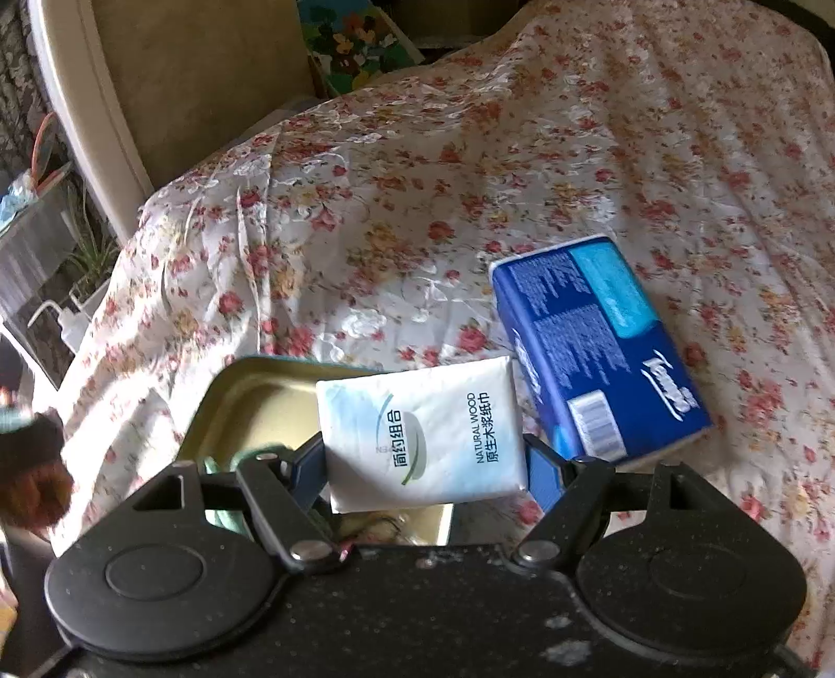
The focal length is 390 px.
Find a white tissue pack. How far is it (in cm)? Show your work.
Position in the image: (430, 436)
Endpoints: (325, 450), (520, 424)
Size in pixels = √((520 - 325)² + (450 - 424)²) = 197 px
Physical size ≈ 6.2 cm
Distance = focal length · physical size / size in pixels = 390 · 6.2 / 197 = 12.3 cm
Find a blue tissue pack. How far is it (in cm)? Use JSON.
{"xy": [613, 391], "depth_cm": 19.7}
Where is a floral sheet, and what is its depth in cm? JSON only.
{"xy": [671, 128], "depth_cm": 42.4}
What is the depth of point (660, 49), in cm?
45.4
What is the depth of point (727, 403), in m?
0.229
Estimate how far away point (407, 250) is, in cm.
34.4
